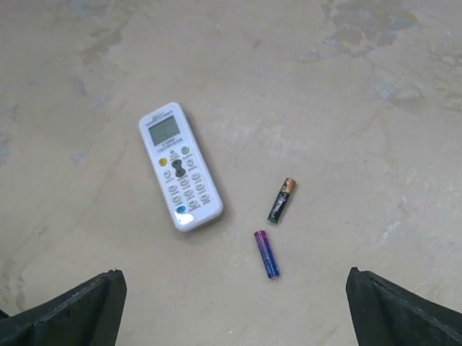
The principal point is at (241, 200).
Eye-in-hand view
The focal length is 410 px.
- the fingertips are the origin. camera axes are x right, y up, z forward. where is the white remote control, in cm?
= -4.1, 2.5, 22.6
